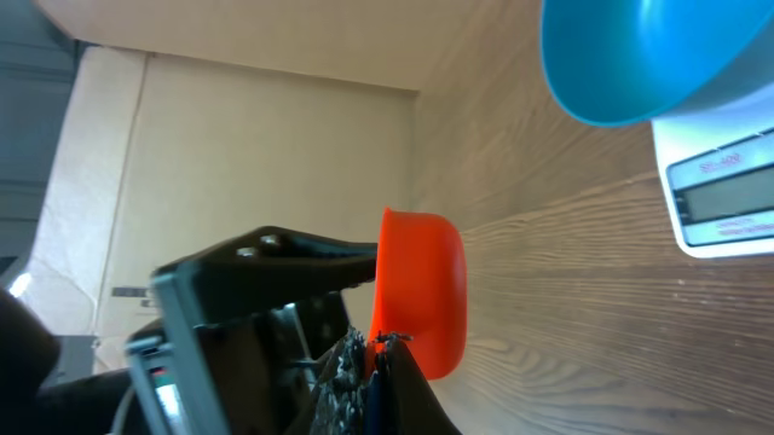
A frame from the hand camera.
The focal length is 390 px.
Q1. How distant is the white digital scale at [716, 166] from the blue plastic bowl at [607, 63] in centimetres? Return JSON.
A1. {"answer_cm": 9.3}

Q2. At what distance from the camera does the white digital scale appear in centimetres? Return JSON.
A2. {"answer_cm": 23.4}

